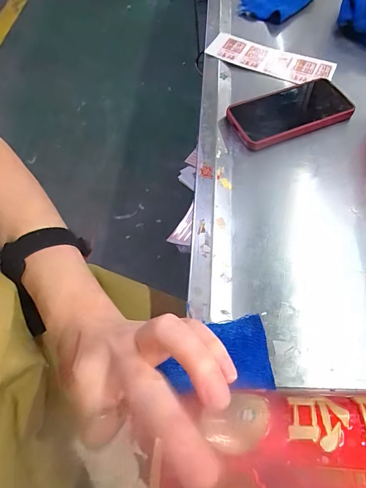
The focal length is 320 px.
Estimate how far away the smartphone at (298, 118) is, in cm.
43.7
